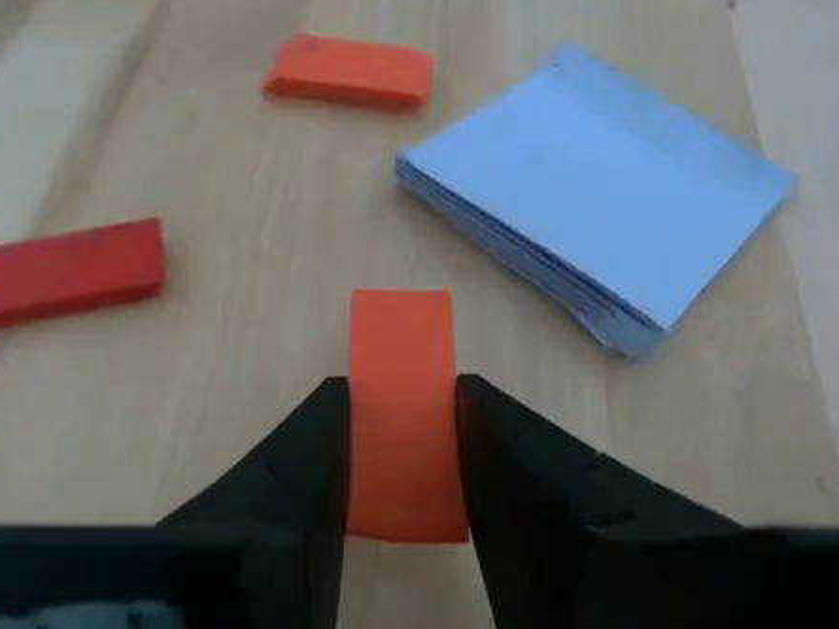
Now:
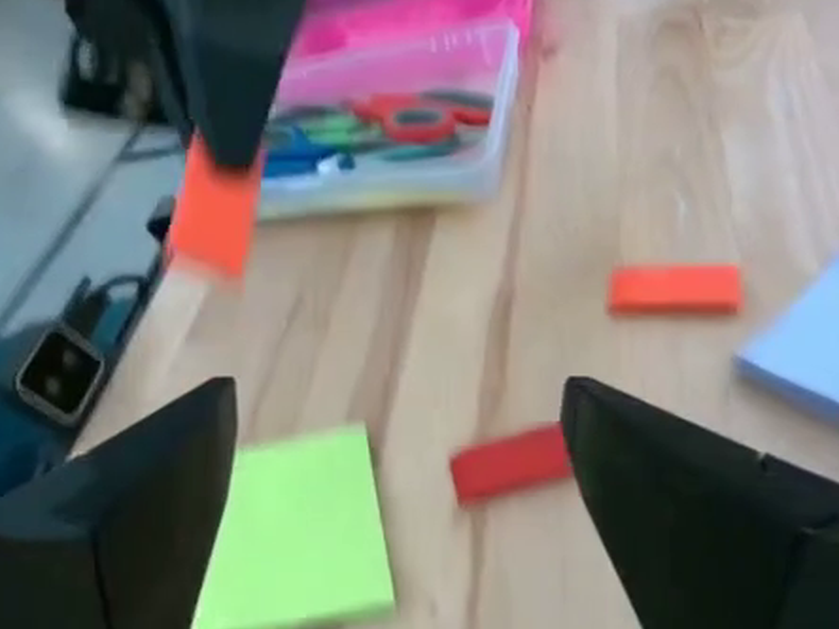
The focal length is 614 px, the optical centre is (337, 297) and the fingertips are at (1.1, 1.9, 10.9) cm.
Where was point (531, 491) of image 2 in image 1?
[85, 317]
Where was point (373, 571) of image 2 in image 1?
out of view
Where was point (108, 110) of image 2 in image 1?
out of view
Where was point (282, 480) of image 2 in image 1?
out of view
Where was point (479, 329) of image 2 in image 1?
[87, 87]
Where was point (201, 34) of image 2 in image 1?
out of view
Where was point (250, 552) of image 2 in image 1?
out of view
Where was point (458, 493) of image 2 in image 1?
out of view
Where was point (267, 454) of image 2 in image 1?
out of view
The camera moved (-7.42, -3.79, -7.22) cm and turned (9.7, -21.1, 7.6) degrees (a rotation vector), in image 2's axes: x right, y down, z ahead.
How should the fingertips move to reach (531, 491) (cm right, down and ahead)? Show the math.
In image 1: (85, 317)
Lens distortion: small
Without the rotation = (85, 317) rotated by (-9.7, 21.1, -7.6) degrees = (332, 435)
Shift in x = 332 − 531 = -199 px
Pixels from centre = 332 − 337 = -5 px
Depth = (focal length × move right − pixels from centre × move ahead) / shift = (614 × (-7.42) − (-5) × (-7.22)) / (-199) = (-4555.88 − 36.1) / (-199) = -4591.98 / (-199) = 23.1 cm
Right of the camera = (x − centre x) × depth / focal length = (531 − 337) × 23.1 / 614 = 7.3 cm
Down from the camera = (y − centre y) × depth / focal length = (491 − 297) × 23.1 / 614 = 7.3 cm
Offset = (right, down, depth) − fingertips = (7.3, 7.3, 23.1) − (1.1, 1.9, 10.9) = (6.2, 5.4, 12.2) cm
Between the fingers? no
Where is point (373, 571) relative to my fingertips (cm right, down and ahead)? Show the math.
In image 1: out of view, so can't triangulate
Estimated depth ≈ 22.5 cm
Right of the camera = (x − centre x) × depth / focal length = (373 − 337) × 22.5 / 614 = 1.3 cm
Down from the camera = (y − centre y) × depth / focal length = (571 − 297) × 22.5 / 614 = 10.0 cm
Offset = (right, down, depth) − fingertips = (1.3, 10.0, 22.5) − (1.1, 1.9, 10.9) = (0.2, 8.1, 11.6) cm
Between the fingers? no
